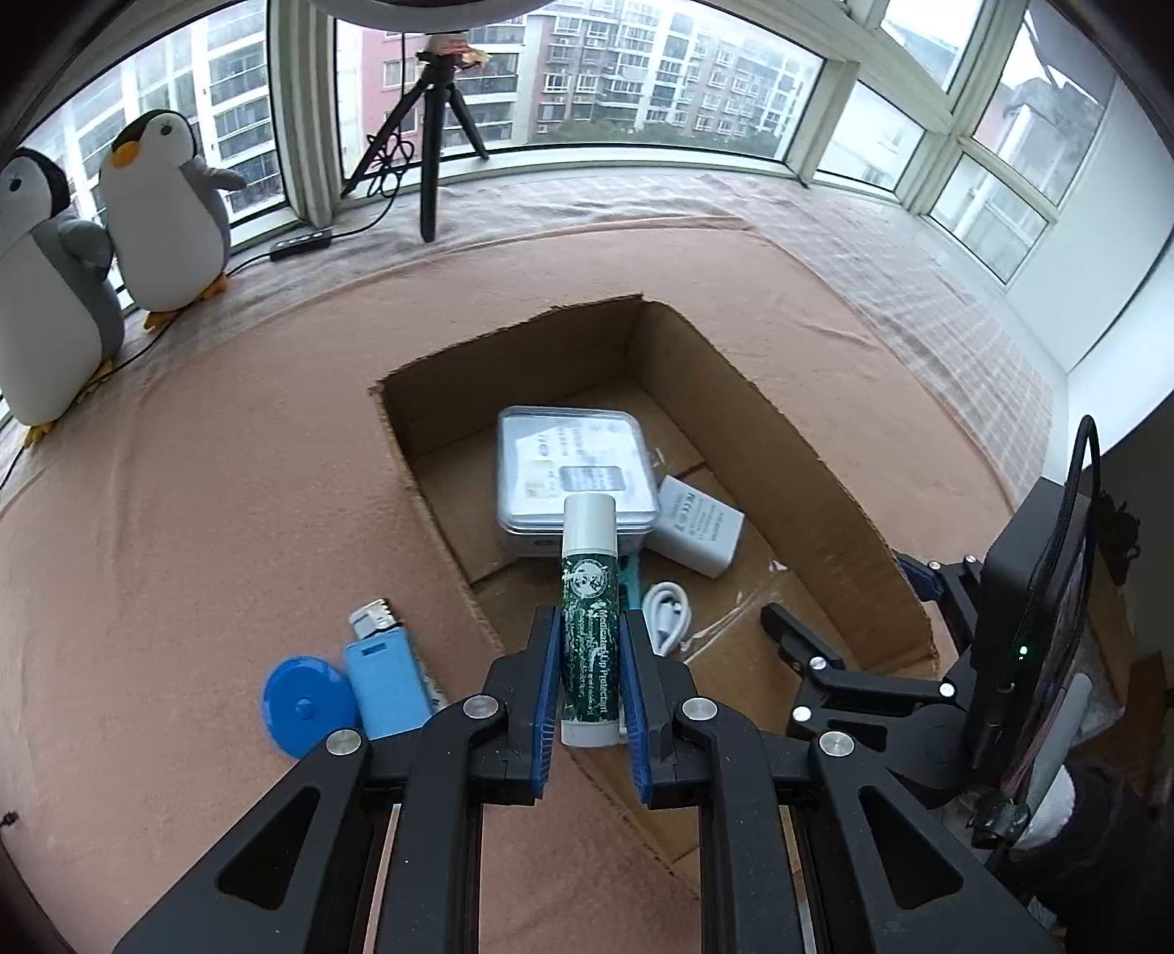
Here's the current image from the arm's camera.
**From this photo, how wide is the green lip balm tube, in meters?**
0.014 meters

**Which one is more distant from the lens: the green lip balm tube or the open cardboard box?**
The open cardboard box

**How far does the blue lighter lie from the point of view of this shot, in meters?**
0.170 meters

**Could you tell me how far apart the green lip balm tube at pixel [588, 610] and the round blue tape measure at pixel [305, 705] really are, in meters?**
0.147 meters

